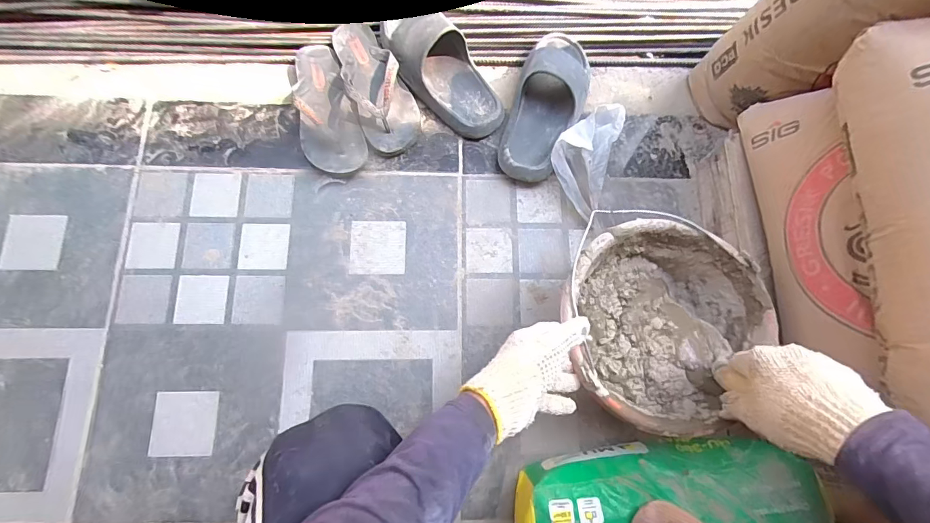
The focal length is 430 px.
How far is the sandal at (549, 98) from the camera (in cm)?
68.7
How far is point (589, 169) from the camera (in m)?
0.65
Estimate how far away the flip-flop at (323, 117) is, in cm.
68.2
